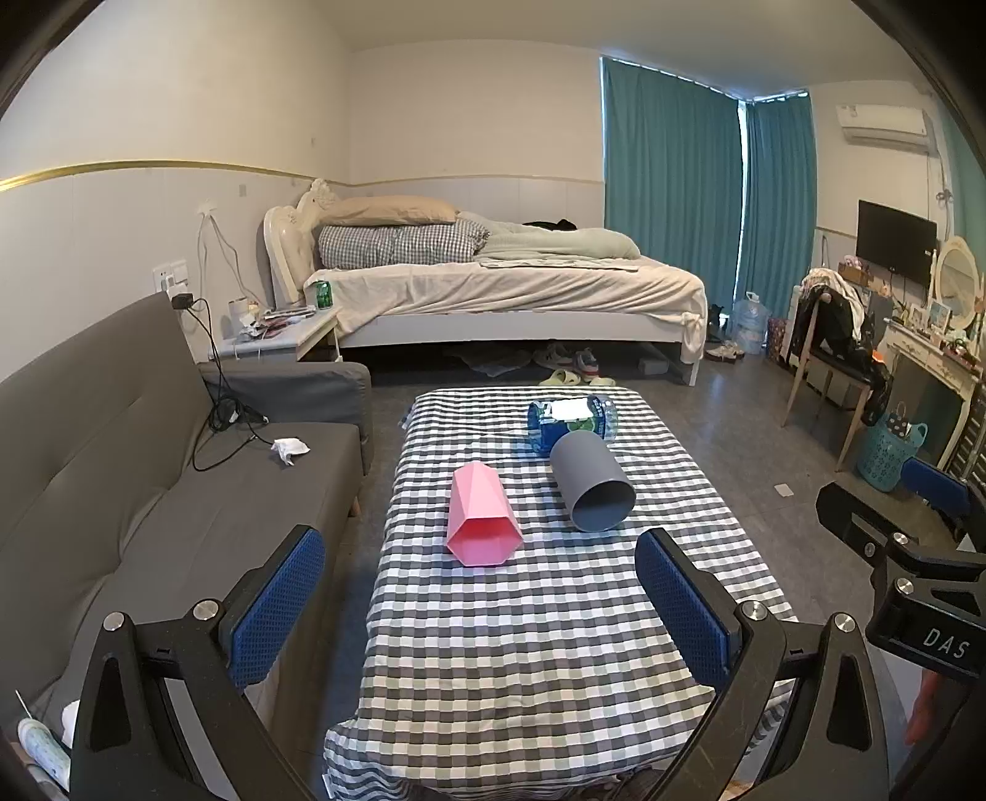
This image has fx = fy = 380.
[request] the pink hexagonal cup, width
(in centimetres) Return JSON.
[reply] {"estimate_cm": 5.9}
